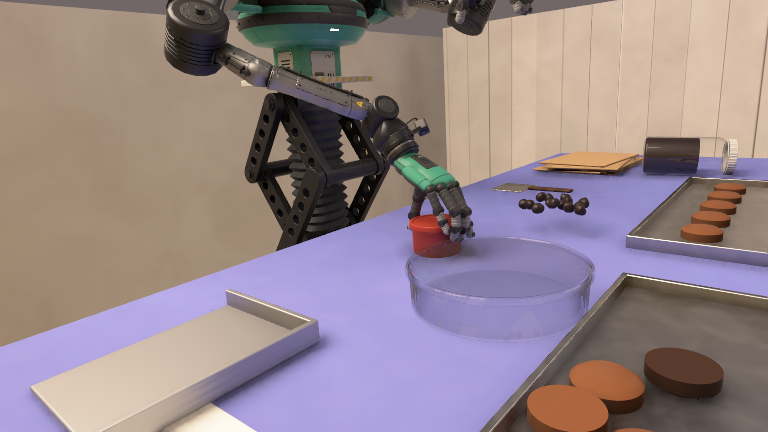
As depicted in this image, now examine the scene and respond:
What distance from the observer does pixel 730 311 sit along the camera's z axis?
22.03 inches

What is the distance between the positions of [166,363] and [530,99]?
2.325m

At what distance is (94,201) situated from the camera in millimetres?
1691

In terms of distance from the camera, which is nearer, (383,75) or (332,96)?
(332,96)

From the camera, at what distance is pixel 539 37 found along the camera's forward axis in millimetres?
2394

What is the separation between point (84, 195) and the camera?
65.57 inches

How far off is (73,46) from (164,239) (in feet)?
2.399

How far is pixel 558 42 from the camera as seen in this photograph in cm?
234.2

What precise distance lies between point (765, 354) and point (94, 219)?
1848 millimetres

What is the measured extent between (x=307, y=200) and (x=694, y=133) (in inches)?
70.42

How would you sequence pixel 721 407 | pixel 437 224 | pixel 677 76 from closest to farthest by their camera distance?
pixel 721 407 → pixel 437 224 → pixel 677 76

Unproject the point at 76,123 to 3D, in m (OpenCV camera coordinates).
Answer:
(-1.024, -0.308, 1.624)

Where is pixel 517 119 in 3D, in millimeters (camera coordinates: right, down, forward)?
(701, -507, 2561)

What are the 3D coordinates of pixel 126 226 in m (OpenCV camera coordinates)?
(-0.942, 0.038, 1.783)

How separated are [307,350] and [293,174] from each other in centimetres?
77.1

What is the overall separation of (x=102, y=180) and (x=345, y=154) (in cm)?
121.1

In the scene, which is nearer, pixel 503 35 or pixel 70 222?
pixel 70 222

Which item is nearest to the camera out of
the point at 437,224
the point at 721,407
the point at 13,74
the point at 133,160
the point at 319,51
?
the point at 721,407

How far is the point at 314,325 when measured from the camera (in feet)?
1.812

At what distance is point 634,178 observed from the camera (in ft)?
4.490

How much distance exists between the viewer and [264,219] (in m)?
2.250

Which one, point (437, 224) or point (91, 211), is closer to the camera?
point (437, 224)

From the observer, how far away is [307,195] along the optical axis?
3.803 feet
